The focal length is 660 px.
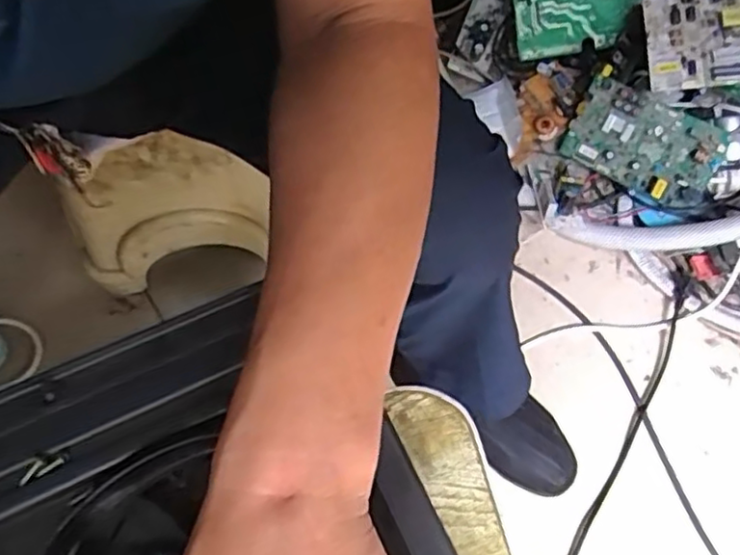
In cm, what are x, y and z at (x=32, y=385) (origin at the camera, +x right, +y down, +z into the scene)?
(-15.8, 5.1, 34.1)

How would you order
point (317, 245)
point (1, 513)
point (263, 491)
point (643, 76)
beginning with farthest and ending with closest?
point (643, 76) → point (1, 513) → point (317, 245) → point (263, 491)

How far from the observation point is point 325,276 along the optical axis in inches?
10.87

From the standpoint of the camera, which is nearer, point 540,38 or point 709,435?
point 709,435

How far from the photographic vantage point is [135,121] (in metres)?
0.609

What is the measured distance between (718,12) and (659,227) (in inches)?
11.82

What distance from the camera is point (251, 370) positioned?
0.859ft

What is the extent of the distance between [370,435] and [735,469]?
71.5 centimetres

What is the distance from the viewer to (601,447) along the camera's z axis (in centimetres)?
79.0

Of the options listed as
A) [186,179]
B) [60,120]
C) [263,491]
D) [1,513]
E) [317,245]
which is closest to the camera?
[263,491]

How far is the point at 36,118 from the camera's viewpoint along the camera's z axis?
0.589m

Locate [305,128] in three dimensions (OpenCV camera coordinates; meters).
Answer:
(-0.028, -0.069, 0.312)

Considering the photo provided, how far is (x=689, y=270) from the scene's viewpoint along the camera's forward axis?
0.879 metres

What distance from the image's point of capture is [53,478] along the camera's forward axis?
346 millimetres

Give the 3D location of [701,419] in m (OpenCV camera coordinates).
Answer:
(0.433, 0.186, 0.808)

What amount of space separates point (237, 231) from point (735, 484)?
0.700 metres

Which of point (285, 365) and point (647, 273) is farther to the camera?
point (647, 273)

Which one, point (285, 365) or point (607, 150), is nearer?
point (285, 365)

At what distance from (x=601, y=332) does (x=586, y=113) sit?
0.320 meters

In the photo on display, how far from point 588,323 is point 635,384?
102 mm

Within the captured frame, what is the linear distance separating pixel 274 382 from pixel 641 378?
2.300 ft

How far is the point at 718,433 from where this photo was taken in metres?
0.798

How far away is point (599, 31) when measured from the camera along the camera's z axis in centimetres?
94.8
